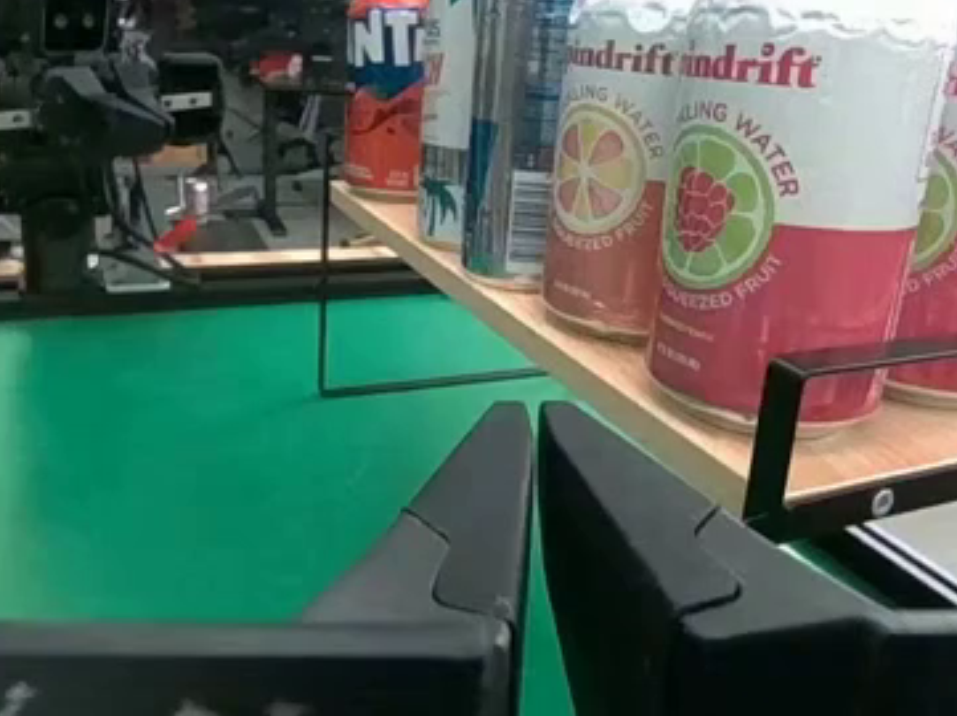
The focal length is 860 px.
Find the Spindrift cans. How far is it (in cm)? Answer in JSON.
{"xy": [791, 176], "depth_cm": 24.3}
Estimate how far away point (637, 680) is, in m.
0.069
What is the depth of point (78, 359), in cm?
59.2
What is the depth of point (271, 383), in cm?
57.3
